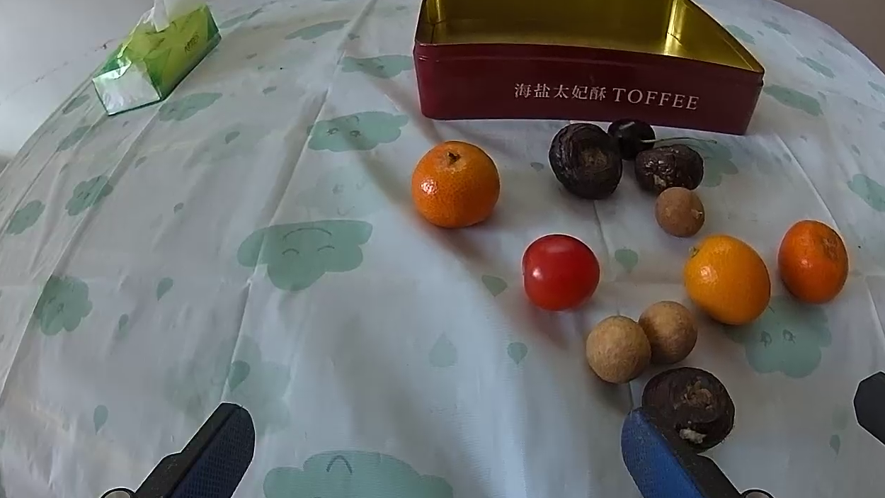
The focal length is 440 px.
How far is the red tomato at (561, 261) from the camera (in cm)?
17.1
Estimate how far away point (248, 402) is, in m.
0.162
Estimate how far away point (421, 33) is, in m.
0.244
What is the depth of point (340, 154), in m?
0.248
